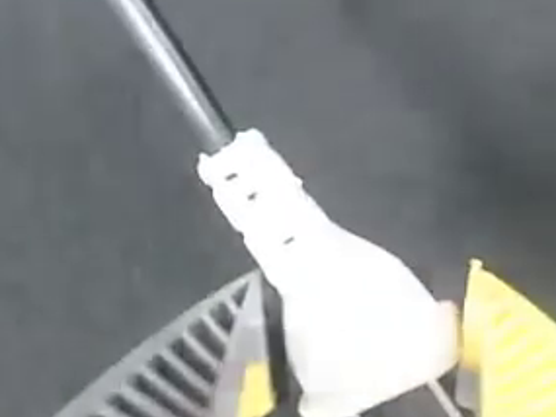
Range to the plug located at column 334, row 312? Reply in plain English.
The plug located at column 334, row 312 sits 117 millimetres from the camera.
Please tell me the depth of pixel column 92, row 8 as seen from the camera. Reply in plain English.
The distance from the camera to pixel column 92, row 8 is 164 millimetres.
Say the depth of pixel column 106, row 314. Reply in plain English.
The camera sees pixel column 106, row 314 at a depth of 205 millimetres.
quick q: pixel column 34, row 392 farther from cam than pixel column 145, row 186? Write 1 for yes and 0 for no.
1
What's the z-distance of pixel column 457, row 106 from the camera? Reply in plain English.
The estimated depth of pixel column 457, row 106 from the camera is 167 millimetres.
